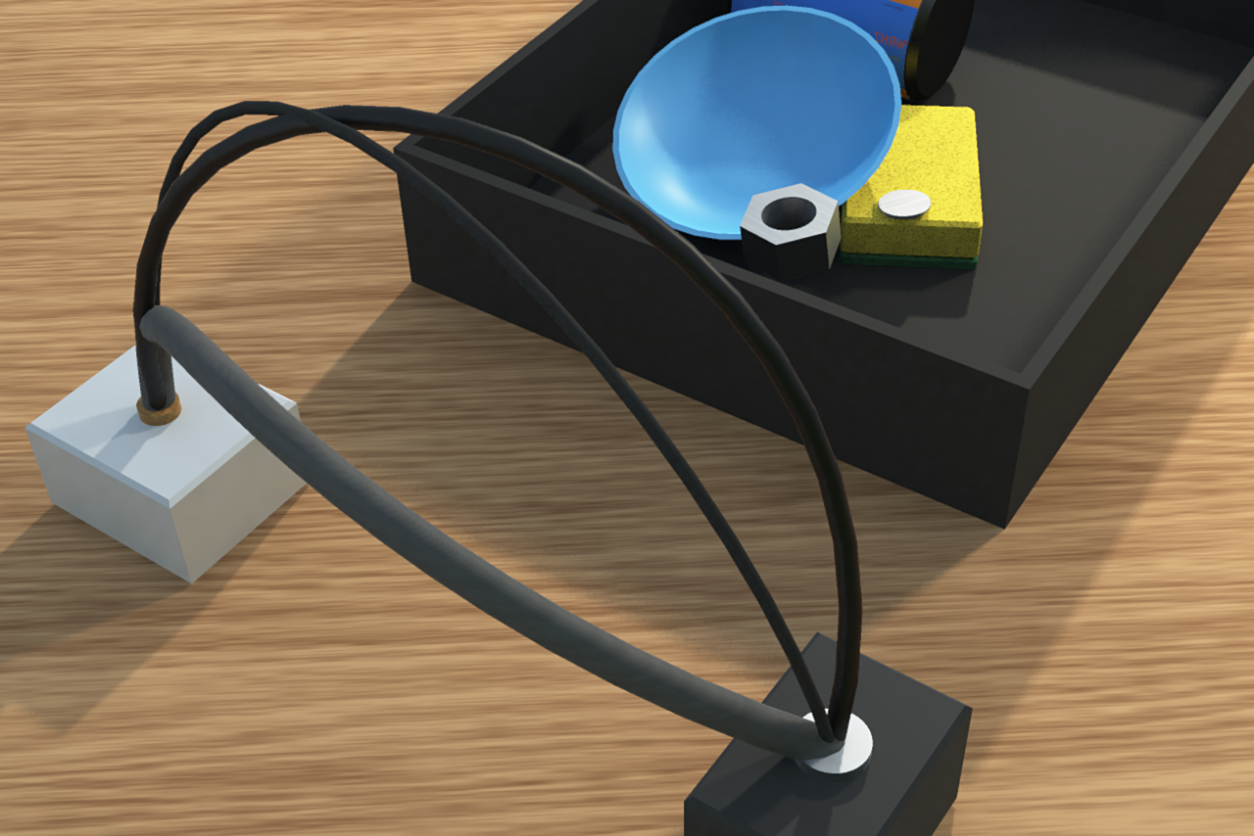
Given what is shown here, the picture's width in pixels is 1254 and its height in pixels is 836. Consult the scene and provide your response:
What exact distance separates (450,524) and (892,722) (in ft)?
0.719

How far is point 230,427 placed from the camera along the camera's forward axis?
2.249ft

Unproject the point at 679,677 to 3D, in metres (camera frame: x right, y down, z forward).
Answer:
(0.016, 0.078, 0.530)

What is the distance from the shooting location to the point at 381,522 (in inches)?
20.76

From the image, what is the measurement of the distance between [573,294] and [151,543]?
0.206 meters

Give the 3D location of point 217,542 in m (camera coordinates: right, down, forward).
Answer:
(-0.160, 0.049, 0.689)

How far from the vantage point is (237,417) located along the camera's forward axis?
1.833ft

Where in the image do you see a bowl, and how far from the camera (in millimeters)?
(755, 116), 861 millimeters

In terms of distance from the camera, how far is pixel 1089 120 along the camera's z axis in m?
0.901

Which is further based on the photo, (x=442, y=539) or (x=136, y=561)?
(x=136, y=561)

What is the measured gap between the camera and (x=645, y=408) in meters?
0.479

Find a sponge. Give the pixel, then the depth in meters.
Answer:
(934, 171), 0.826 meters

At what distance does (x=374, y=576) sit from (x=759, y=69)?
1.111ft

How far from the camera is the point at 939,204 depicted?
2.648 ft

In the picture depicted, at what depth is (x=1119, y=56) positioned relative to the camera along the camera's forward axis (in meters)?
0.945

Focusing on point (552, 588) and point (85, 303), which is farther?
point (85, 303)

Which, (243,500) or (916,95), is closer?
(243,500)

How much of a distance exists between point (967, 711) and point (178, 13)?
2.163 ft

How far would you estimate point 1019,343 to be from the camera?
30.55 inches
